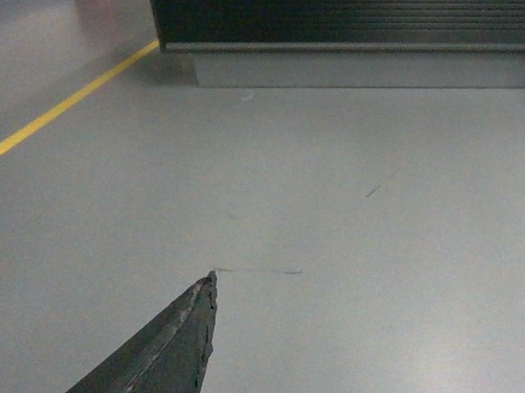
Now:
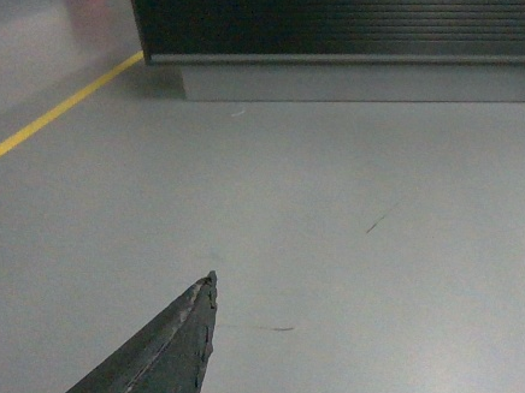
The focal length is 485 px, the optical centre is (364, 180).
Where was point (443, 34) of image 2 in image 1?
[438, 23]
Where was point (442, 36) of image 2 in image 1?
[437, 26]
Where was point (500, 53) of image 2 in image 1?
[491, 41]
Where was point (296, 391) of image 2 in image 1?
[307, 321]
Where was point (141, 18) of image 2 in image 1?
[157, 9]
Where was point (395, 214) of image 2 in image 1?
[393, 183]
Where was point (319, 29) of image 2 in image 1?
[323, 19]
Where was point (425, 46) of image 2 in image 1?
[421, 35]
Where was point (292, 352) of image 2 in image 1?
[302, 292]
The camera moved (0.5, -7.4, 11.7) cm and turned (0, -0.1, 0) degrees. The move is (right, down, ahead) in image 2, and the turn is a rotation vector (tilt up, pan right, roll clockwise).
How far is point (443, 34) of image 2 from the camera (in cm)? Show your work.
In image 1: (438, 23)
Lens distortion: small
Without the rotation = (438, 23) rotated by (0, 0.1, 0) degrees = (439, 23)
Disparity in y = 23 - 34 = -11 px
Pixels from centre = 23 - 180 = -157 px
Depth = (focal length × move down - pixels from centre × move ahead) / disparity = (485 × (-7.4) - (-157) × 11.7) / (-11) = (-3589 - (-1836.9)) / (-11) = -1752.1 / (-11) = 159.3 cm
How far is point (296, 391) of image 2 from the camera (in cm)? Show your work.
In image 1: (307, 321)
Lens distortion: small
Without the rotation = (307, 321) rotated by (0, 0.1, 0) degrees = (308, 321)
Disparity in y = 321 - 391 = -70 px
Pixels from centre = 321 - 180 = 141 px
Depth = (focal length × move down - pixels from centre × move ahead) / disparity = (485 × (-7.4) - 141 × 11.7) / (-70) = (-3589 - 1649.7) / (-70) = -5238.7 / (-70) = 74.8 cm
